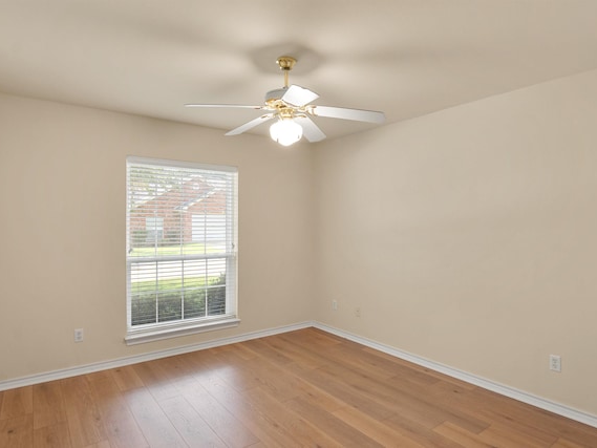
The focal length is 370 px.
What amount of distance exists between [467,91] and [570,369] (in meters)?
2.27

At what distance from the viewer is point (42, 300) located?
3.31 metres

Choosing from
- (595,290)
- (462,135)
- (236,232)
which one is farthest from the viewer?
(236,232)

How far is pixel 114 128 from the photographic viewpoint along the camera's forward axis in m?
3.64

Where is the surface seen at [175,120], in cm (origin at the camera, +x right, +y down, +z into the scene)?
(-129, -109, 391)

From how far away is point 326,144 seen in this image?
485 cm

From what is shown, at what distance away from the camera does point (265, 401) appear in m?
2.95

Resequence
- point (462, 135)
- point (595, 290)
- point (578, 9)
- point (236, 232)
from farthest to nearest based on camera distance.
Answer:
point (236, 232) > point (462, 135) > point (595, 290) > point (578, 9)

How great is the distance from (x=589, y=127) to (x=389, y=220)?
6.35 ft

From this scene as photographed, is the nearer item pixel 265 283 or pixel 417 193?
pixel 417 193

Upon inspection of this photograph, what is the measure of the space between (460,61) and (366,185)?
1996mm

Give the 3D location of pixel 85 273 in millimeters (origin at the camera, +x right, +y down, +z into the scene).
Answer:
(-2001, 464, 3526)

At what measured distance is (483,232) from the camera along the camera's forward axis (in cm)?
319

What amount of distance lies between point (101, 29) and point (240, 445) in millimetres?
2633

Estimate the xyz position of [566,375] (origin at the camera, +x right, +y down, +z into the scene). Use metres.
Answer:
(1.98, 1.12, 2.67)

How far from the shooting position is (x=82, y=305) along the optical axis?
350 centimetres

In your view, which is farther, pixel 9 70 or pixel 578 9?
pixel 9 70

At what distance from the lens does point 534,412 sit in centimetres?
271

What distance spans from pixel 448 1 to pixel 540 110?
1556 millimetres

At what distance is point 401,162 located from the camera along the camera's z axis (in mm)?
3904

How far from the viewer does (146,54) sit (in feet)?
7.86

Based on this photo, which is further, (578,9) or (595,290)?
(595,290)

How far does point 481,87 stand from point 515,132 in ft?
1.55
